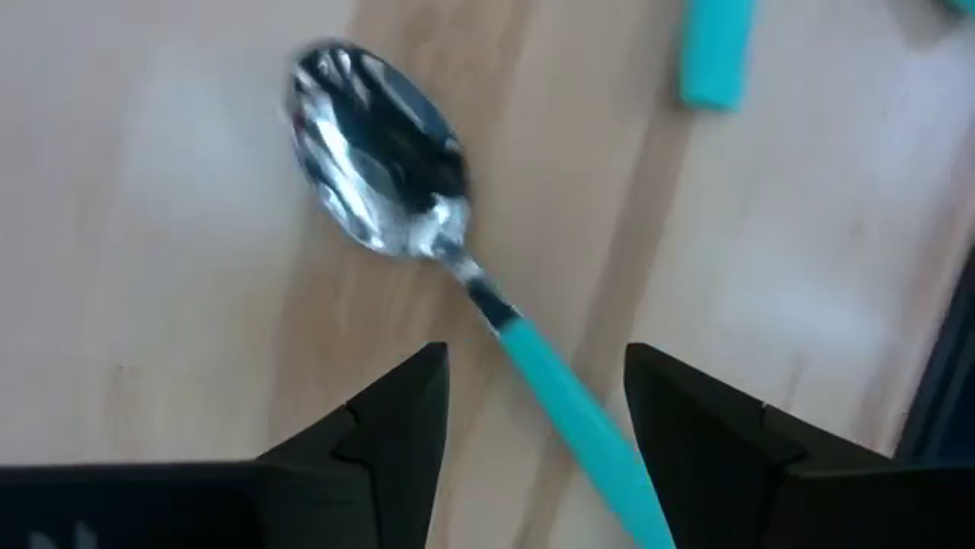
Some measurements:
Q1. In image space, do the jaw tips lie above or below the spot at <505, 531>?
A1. The jaw tips appear above the spot at <505, 531> in the picture.

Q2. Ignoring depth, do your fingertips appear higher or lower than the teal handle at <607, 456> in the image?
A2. The fingertips are higher in the image.

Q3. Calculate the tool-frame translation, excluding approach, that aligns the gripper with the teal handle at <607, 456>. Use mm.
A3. Go 24 mm right and 44 mm down.

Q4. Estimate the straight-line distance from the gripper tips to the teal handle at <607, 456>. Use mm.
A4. 55 mm from the fingertips.

